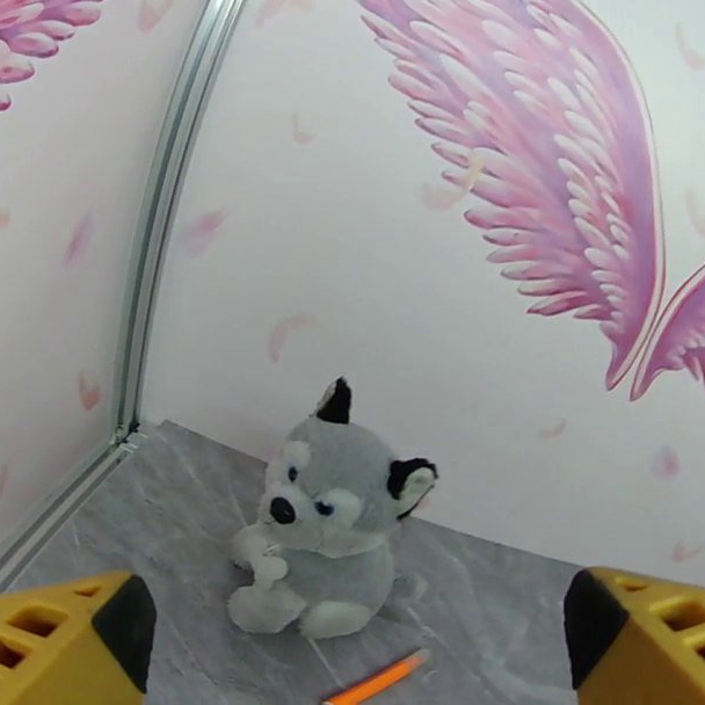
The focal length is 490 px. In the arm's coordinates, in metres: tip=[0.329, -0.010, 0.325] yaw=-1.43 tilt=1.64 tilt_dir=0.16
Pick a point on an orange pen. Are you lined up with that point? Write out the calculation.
Orange pen: pixel (376, 680)
Spot straight below the gripper: below the picture
Gap right in the picture ≈ 0.126 m
Gap up in the picture ≈ 0.165 m
Picture right, in the arm's axes = (cos(yaw), sin(yaw)) = (cos(-1.43), sin(-1.43)) = (0.140, -0.990)
Picture up, in the arm's axes = (-sin(yaw), cos(yaw)) = (0.990, 0.140)
Move = gap right · picture right + gap up · picture up = 0.126 · (0.140, -0.990) + 0.165 · (0.990, 0.140) = (0.181, -0.102) m
New position = tip + move = (0.329, -0.010) + (0.181, -0.102) = (0.510, -0.112) m
Length of the move = √(0.181² + (-0.102)²) = 0.208 m
Lined up (within 0.02 m)? 0.208 ≥ 0.02, so no
